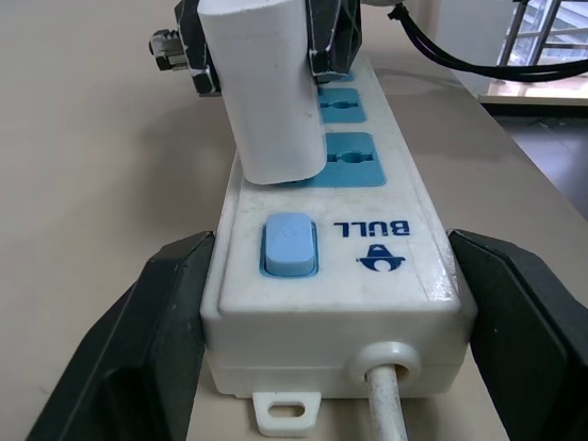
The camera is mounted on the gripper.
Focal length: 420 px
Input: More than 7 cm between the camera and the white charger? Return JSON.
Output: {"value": true}
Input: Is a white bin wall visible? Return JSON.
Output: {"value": false}
